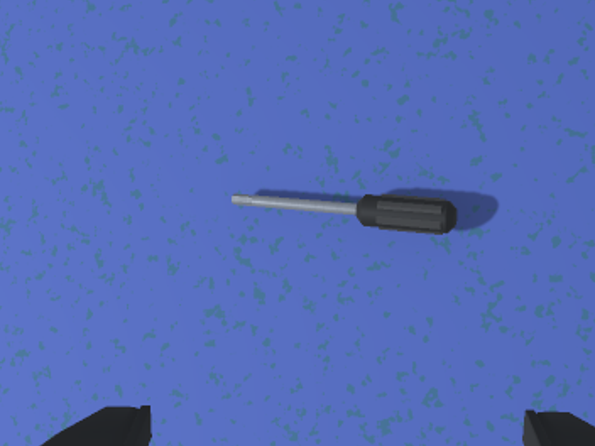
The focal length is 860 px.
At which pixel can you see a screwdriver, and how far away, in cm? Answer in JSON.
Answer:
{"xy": [374, 210], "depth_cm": 36.0}

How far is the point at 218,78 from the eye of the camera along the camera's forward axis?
0.41 metres

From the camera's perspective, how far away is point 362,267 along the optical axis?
375mm

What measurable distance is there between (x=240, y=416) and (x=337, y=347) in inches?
2.19

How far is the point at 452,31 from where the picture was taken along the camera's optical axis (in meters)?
0.37

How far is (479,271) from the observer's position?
1.173 feet

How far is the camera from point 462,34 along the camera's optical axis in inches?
14.44

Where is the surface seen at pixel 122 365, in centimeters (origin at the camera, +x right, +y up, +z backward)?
(-8.2, -6.8, -41.2)

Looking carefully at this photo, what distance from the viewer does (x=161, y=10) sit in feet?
1.37

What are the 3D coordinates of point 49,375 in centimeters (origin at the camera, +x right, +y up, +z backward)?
(-12.0, -7.4, -42.5)

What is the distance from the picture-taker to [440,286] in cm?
36.3

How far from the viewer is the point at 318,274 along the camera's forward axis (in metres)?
0.38
